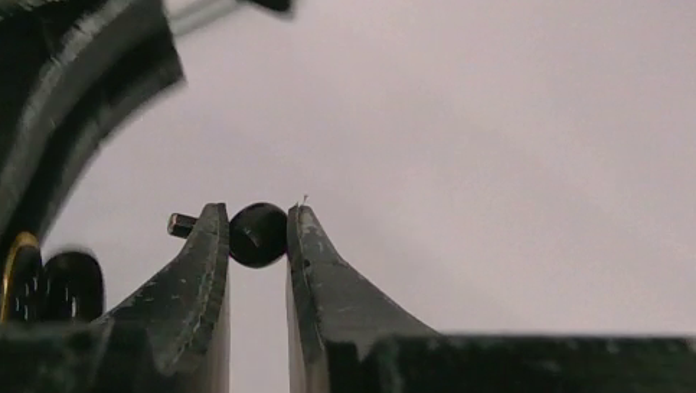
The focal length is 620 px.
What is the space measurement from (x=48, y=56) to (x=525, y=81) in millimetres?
612

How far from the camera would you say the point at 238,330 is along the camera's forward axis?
2.164ft

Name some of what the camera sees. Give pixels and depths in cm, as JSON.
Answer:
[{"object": "case", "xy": [33, 281], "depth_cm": 17.5}, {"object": "small black earbud", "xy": [258, 232], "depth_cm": 14.7}]

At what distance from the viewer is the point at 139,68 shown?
214 millimetres

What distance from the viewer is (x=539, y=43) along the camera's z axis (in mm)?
723

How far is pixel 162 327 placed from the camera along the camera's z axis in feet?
0.246

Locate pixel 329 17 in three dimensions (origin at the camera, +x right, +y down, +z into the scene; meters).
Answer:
(-0.026, -0.232, 0.792)

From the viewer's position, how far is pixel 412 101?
72.3 centimetres

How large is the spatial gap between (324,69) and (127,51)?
22.56 inches

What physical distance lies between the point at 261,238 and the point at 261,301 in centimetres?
53.4

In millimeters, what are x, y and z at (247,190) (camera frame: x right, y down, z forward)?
(-119, -7, 718)

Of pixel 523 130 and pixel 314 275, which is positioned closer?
pixel 314 275

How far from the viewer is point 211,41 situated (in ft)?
2.667

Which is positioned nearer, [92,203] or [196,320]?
[196,320]

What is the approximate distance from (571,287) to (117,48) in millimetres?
525

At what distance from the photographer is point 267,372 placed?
638mm

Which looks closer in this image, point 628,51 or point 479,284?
point 479,284

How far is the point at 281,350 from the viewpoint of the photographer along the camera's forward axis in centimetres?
64.3
